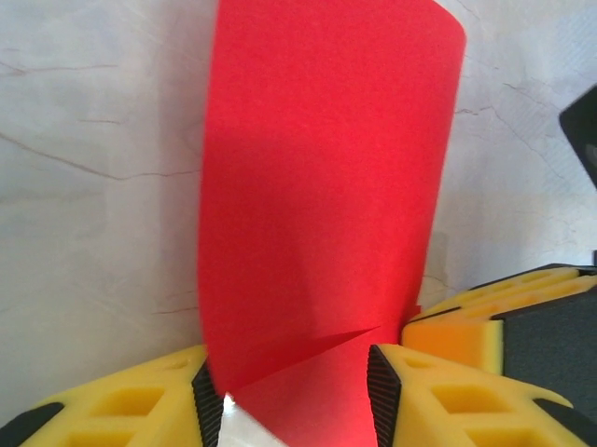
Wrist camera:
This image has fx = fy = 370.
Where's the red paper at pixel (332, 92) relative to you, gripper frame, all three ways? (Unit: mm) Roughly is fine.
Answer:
Move the gripper 11 millimetres to the right, 60 millimetres up and 42 millimetres forward.
